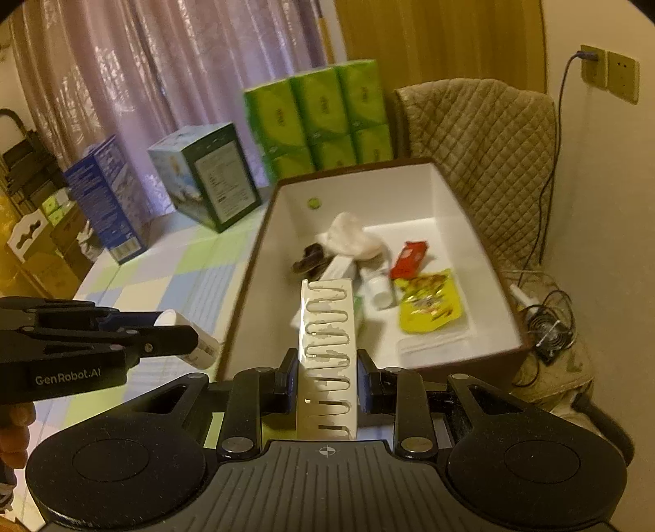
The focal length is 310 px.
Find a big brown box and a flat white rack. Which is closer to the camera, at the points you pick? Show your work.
Big brown box: pixel (254, 263), depth ≈ 33.3 cm
Flat white rack: pixel (328, 352), depth ≈ 13.2 cm
Compare the depths: 13.2 < 33.3
Closer to the camera: flat white rack
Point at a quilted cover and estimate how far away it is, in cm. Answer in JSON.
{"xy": [491, 156], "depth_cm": 60.2}
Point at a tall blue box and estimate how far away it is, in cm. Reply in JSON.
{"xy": [107, 205], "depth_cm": 54.5}
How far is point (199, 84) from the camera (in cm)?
118.9
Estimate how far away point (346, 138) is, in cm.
52.7
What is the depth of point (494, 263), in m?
0.257
